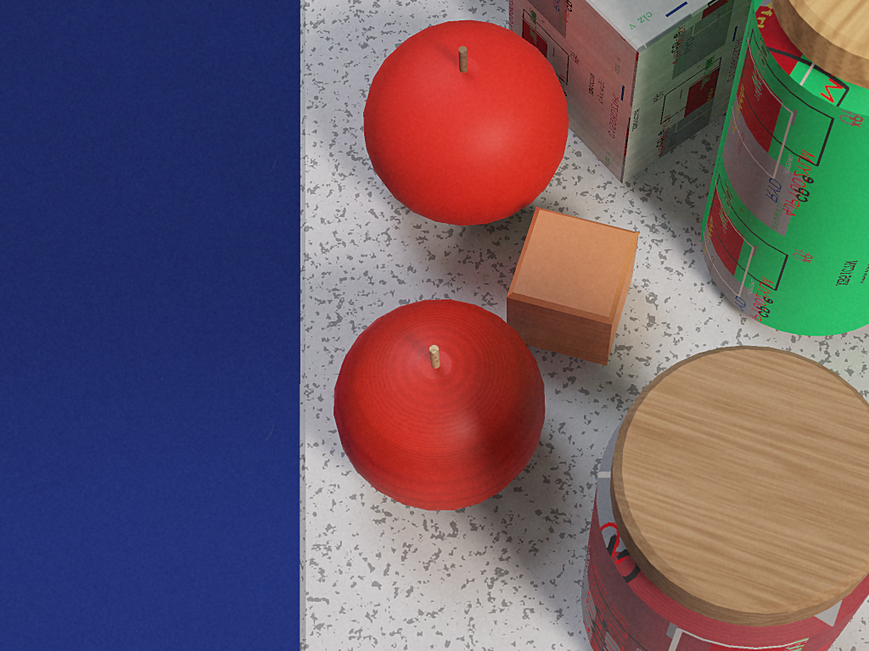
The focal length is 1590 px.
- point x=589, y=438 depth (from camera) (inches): 19.3
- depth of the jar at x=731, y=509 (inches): 14.1
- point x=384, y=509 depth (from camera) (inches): 19.0
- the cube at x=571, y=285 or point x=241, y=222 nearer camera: cube at x=571, y=285
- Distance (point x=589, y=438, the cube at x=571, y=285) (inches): 1.9
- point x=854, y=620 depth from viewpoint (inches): 18.2
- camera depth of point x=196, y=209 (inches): 54.3
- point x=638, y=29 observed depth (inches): 18.3
